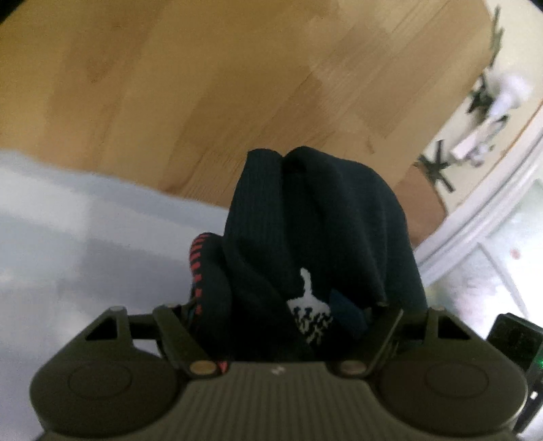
A string stretched from the spot at 138,224 to the wooden floor at 204,85 would measure 16.4 centimeters.
The real-world distance between the pale blue-grey sheet at 68,237 and the spot at 276,415 is approximately 22.6 centimeters.
Given the spot at 369,129 and the pale blue-grey sheet at 68,237, the farther one from the lens is the spot at 369,129.
The distance from the camera to the spot at 428,92 comes out to 30.0 centimeters.
Along the camera's viewing axis, the spot at 383,58 is 25.0 centimeters out.
